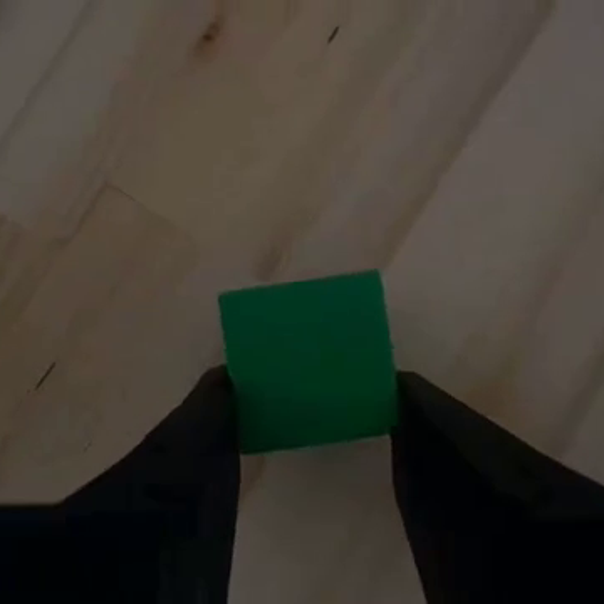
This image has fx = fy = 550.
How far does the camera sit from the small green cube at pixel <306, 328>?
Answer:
The camera is 0.098 meters from the small green cube at pixel <306, 328>.
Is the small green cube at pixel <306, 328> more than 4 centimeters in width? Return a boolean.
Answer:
False
